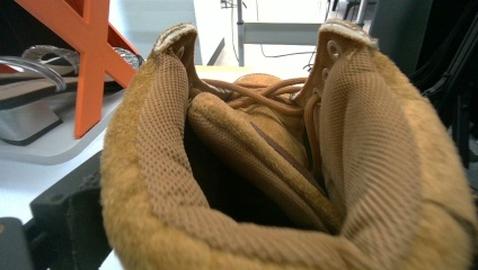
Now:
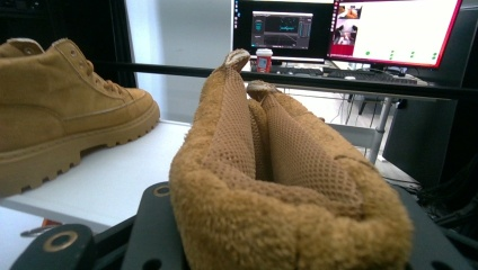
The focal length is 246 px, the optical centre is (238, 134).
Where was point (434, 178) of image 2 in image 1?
[411, 65]
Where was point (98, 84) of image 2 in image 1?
out of view
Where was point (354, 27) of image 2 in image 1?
out of view
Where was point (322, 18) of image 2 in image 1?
out of view
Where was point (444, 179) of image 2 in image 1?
[420, 64]
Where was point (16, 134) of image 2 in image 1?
out of view
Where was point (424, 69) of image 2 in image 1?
out of view
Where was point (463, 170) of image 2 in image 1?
[440, 49]
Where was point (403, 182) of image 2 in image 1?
hidden
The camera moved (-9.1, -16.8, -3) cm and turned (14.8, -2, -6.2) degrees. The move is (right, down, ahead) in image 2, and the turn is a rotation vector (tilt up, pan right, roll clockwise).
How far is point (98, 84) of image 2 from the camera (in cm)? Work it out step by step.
Same point in image 1: out of view, so can't triangulate
Depth by eye ≈ 31.6 cm
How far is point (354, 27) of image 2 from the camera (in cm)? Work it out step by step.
Same point in image 1: out of view, so can't triangulate
Depth by eye ≈ 144.7 cm
